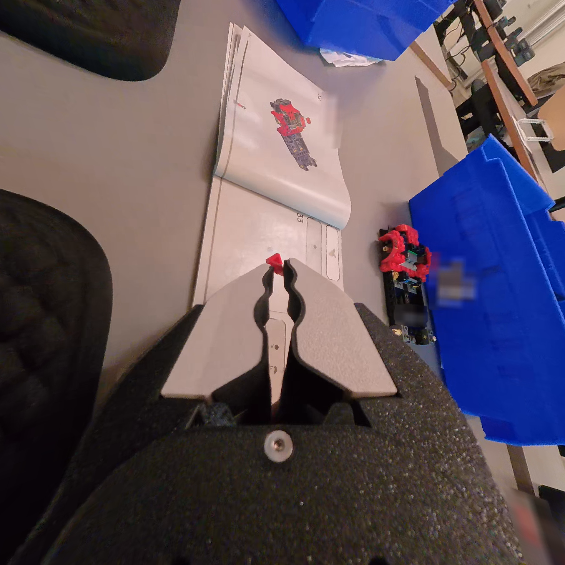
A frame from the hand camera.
[request] Work out how far pixel x=176, y=354 is from pixel x=272, y=218.
Options: 9.2 cm | 14.4 cm
[reply] 14.4 cm
[request] Work out how far pixel x=272, y=218 is from the camera's viewpoint.
Options: 19.4 cm | 38.9 cm | 77.7 cm
[reply] 19.4 cm
[request] What depth would a depth sensor at the camera report for the blue bin located at x=495, y=305?
Options: 32.0 cm | 45.9 cm | 22.3 cm | 15.6 cm
[reply] 22.3 cm
[request] The open instruction booklet located at x=275, y=153 is less than 11 cm from camera, true?
Options: No | Yes
[reply] No
[request] Could you estimate how far pixel x=302, y=49 is from the camera?
Options: 29.1 cm | 18.6 cm | 11.9 cm | 45.4 cm
[reply] 29.1 cm
[request] Report the depth value at pixel x=155, y=53.
Options: 10.1 cm | 16.6 cm
[reply] 16.6 cm
[request] Roughly how much farther back than pixel x=29, y=424 is pixel x=478, y=393?
Options: 7.4 cm | 14.1 cm | 26.9 cm | 3.9 cm
[reply] 14.1 cm
[request] Work out how far pixel x=37, y=239 is from the camera's viewpoint.
Options: 10.0 cm | 2.3 cm | 4.8 cm | 21.0 cm
[reply] 10.0 cm
